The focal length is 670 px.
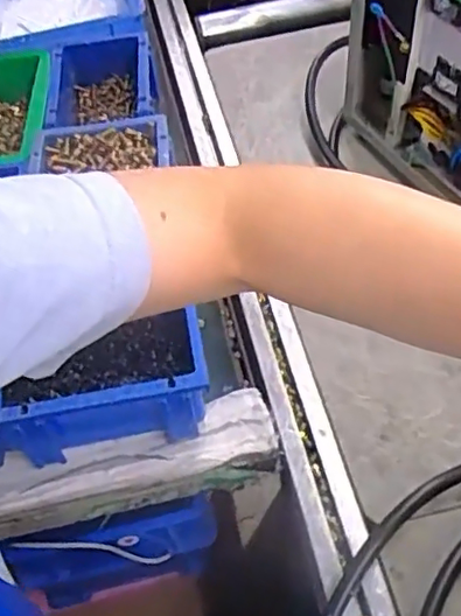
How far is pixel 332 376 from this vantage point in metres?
0.536

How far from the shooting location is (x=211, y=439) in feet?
1.590

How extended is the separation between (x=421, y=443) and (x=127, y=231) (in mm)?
308

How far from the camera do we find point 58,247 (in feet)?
0.895

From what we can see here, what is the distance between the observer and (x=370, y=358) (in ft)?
1.789

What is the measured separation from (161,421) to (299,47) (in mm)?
534

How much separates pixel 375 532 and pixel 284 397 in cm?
11.8

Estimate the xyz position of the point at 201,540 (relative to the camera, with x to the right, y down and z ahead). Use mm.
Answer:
(-30, 234, 691)

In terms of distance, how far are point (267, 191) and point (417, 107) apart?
1.201 ft

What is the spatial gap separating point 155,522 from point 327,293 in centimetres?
38.5

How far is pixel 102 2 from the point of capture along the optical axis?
0.825 metres

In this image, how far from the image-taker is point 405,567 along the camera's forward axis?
0.455 m

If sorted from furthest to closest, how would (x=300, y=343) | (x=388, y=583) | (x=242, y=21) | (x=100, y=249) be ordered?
(x=242, y=21), (x=300, y=343), (x=388, y=583), (x=100, y=249)

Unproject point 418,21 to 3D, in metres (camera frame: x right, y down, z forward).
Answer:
(0.159, -0.242, 0.556)

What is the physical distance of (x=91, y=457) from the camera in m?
0.483

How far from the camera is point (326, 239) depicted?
0.929 ft

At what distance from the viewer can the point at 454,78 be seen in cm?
55.2

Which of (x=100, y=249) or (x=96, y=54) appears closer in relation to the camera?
(x=100, y=249)

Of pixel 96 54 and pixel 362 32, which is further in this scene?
pixel 96 54

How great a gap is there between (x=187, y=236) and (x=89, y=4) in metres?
0.648

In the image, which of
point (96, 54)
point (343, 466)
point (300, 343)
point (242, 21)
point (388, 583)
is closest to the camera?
point (388, 583)

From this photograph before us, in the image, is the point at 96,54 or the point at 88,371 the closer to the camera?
the point at 88,371

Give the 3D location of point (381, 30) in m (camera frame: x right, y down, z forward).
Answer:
(0.135, -0.247, 0.589)
